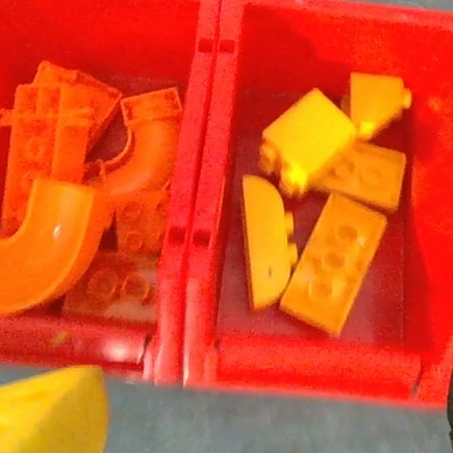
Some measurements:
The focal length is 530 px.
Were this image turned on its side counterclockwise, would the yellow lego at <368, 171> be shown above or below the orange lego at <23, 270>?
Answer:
Above
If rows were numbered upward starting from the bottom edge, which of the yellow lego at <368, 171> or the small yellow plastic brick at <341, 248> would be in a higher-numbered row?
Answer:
The yellow lego
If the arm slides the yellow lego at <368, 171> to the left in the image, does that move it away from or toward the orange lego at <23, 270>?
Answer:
Toward
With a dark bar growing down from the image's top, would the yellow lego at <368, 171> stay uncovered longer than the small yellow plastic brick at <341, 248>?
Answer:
No
